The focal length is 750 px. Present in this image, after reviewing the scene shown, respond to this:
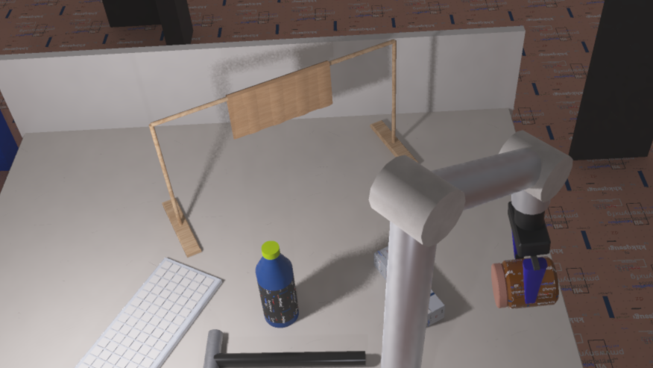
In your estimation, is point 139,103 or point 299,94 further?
point 139,103

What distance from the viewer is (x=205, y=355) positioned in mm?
1280

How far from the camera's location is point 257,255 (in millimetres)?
1456

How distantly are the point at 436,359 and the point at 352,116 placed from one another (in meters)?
0.659

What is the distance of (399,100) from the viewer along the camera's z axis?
1702mm

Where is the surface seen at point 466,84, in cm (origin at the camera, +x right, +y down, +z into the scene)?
(31.2, -22.1, 167.3)

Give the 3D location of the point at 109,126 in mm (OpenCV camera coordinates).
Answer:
(-506, -134, 1747)

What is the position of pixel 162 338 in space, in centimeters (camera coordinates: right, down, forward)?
(-28.7, 27.1, 131.4)

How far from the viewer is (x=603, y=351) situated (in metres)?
2.274

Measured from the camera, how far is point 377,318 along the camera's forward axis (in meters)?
1.338

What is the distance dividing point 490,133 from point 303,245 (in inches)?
20.15

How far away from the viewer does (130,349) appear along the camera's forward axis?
130.5 cm

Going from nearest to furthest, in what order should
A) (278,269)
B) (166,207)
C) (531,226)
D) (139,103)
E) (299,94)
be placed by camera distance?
(531,226)
(278,269)
(299,94)
(166,207)
(139,103)

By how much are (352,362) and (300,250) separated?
281 millimetres

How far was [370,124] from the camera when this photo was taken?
1692mm

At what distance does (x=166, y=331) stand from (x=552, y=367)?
667mm

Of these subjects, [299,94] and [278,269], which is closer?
[278,269]

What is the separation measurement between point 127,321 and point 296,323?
303 millimetres

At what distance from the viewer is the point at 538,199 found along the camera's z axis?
1.028 m

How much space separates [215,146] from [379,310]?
1.878 ft

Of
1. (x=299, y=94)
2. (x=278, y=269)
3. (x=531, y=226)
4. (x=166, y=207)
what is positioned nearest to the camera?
(x=531, y=226)

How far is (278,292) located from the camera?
1.261 meters

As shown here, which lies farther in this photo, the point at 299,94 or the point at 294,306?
the point at 299,94
